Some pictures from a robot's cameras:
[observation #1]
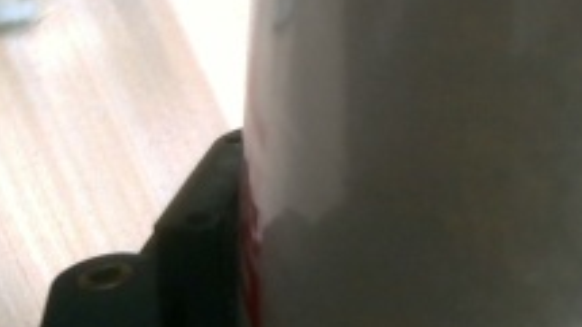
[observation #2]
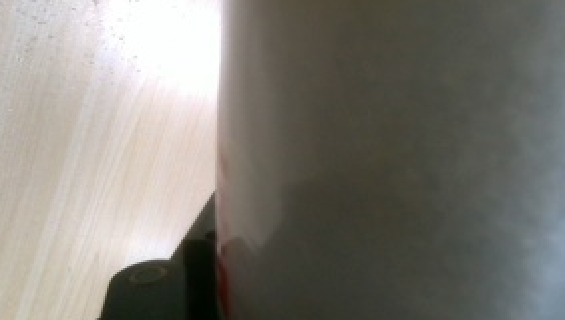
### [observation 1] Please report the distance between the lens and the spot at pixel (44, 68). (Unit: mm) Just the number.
213

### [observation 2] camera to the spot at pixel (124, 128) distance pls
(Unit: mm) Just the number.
296

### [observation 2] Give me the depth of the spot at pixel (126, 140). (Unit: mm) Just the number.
301

